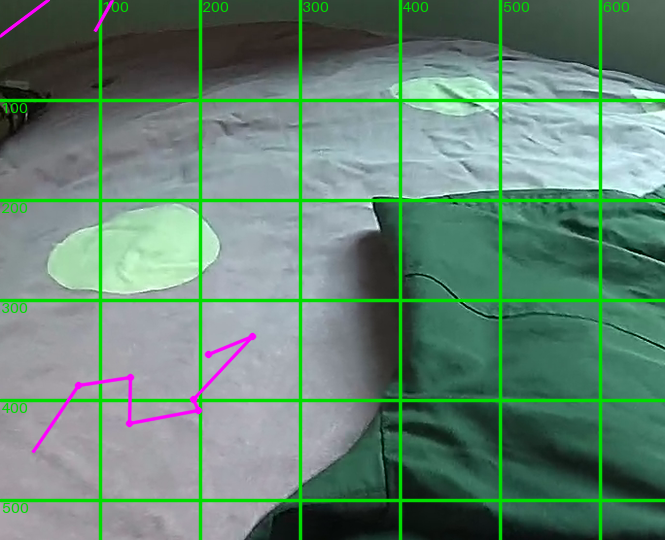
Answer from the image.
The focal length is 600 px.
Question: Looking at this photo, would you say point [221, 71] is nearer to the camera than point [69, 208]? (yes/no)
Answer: no

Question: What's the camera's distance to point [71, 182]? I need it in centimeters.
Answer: about 41.3 centimetres

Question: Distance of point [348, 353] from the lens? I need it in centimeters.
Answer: about 24.4 centimetres

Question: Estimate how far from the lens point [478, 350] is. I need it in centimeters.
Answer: about 23.5 centimetres

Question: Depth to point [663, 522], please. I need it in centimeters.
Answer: about 14.9 centimetres

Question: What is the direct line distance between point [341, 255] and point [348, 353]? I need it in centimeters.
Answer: about 7.9 centimetres

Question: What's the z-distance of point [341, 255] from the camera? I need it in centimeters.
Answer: about 31.1 centimetres

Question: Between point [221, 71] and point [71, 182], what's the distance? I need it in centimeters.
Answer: about 24.8 centimetres

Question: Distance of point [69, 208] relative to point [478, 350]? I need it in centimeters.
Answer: about 28.8 centimetres

